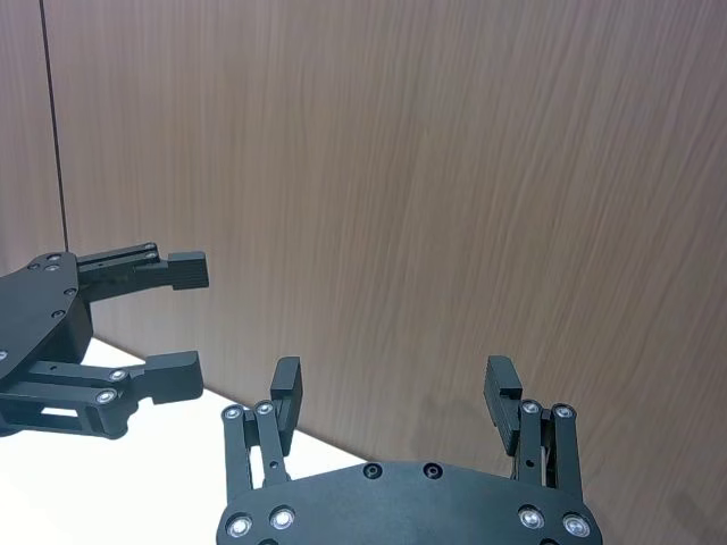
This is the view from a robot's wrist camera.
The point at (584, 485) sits 37.7 cm from the camera.
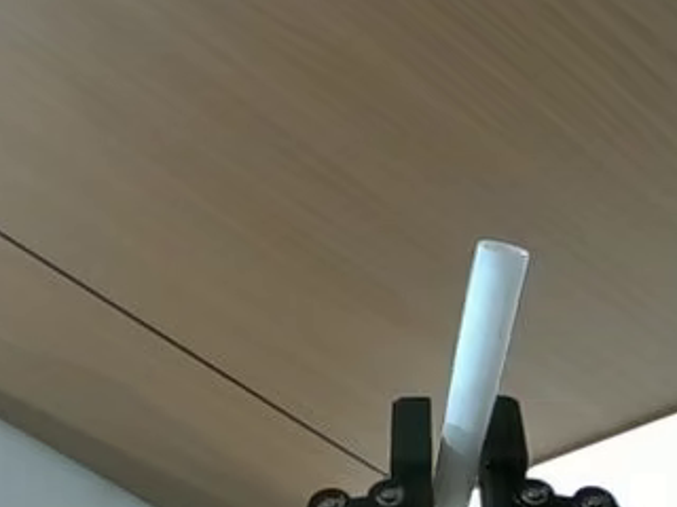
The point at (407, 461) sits 15.0 cm from the camera.
